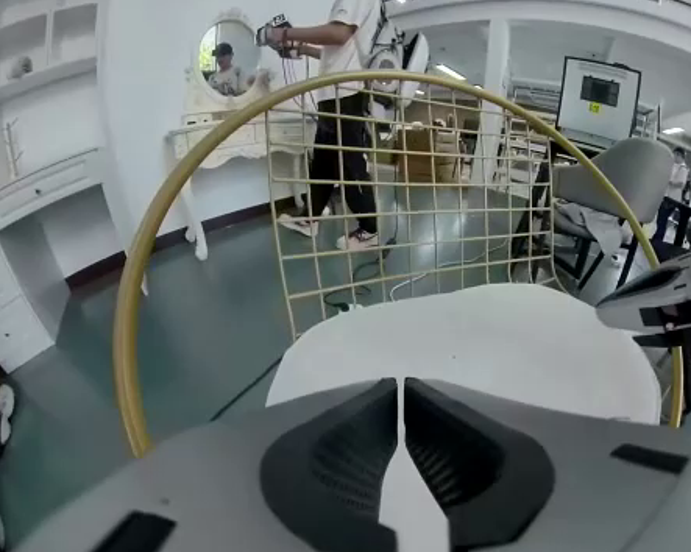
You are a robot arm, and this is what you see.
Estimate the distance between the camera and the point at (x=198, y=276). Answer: Maybe 1214 mm.
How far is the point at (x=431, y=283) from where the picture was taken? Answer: Roughly 1095 mm.
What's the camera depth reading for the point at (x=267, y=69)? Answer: Looks like 1377 mm.
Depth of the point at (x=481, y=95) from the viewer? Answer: 237 mm from the camera.
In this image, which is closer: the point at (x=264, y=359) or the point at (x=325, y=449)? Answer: It looks like the point at (x=325, y=449) is nearer.
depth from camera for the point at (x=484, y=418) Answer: It's roughly 74 mm from the lens.
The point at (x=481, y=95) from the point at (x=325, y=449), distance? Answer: ~400 mm
